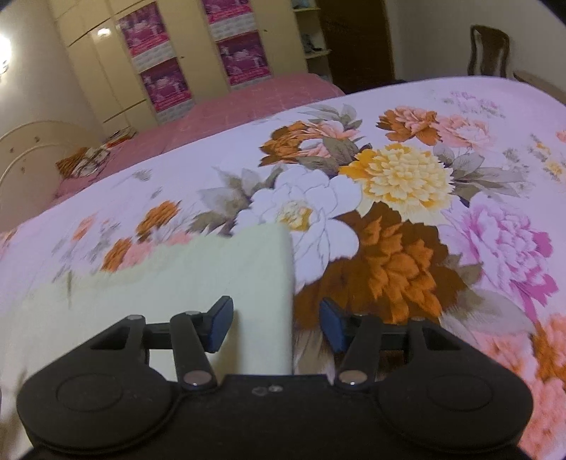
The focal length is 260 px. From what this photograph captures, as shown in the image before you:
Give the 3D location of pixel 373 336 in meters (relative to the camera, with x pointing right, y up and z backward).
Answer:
(0.031, -0.031, -0.078)

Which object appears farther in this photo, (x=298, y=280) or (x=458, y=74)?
(x=458, y=74)

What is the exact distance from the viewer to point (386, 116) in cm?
31.8

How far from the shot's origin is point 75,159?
1.504 meters

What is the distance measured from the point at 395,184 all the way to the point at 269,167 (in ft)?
0.469

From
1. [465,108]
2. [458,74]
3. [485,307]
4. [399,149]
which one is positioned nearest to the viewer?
[485,307]

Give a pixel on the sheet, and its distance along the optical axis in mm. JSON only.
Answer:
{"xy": [442, 213], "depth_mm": 189}

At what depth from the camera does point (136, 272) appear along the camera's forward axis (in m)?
0.233

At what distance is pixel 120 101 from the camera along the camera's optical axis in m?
1.952

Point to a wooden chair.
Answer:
(490, 51)

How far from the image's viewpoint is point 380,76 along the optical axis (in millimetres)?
2544

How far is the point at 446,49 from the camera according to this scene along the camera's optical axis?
1572 millimetres

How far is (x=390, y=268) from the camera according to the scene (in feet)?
0.559

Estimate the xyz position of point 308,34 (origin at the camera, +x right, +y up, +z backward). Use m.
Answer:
(0.316, 2.129, -2.106)

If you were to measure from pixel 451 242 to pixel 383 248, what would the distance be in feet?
0.184

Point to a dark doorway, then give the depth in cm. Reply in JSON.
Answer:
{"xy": [354, 41], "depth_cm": 222.6}

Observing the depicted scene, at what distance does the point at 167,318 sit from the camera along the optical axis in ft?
0.608

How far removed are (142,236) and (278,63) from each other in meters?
2.366

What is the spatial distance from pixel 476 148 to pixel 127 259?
0.418 meters

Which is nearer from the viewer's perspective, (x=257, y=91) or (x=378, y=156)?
(x=378, y=156)
